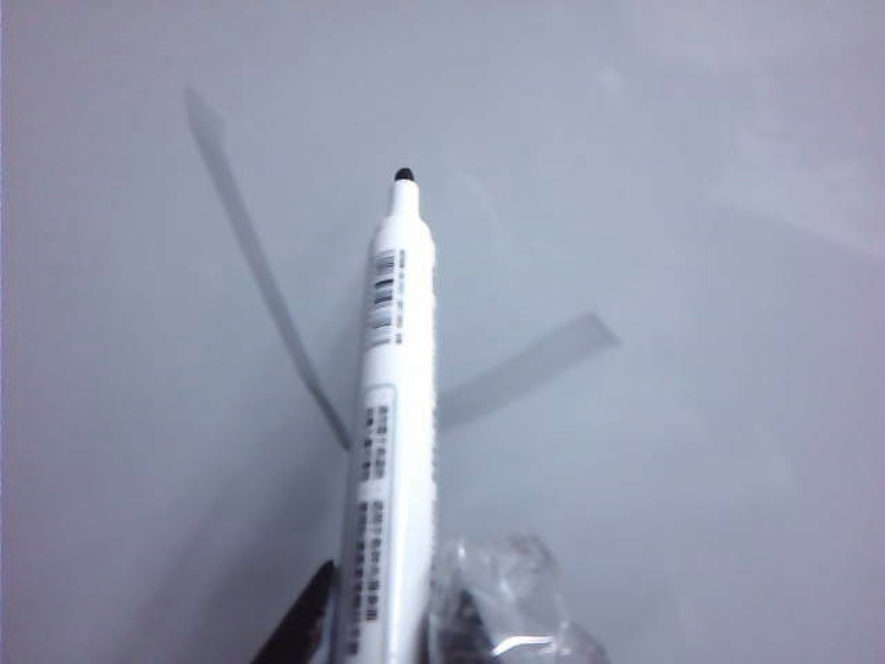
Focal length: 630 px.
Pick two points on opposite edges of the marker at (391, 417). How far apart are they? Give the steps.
Physical size ≈ 1.3 cm
Endpoints: (357, 415), (433, 421)
Size in the image = sqrt((433 - 357)^2 + (421 - 415)^2) = 76 px
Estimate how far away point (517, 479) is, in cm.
20.5
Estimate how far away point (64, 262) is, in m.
0.210
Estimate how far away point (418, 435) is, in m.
0.105
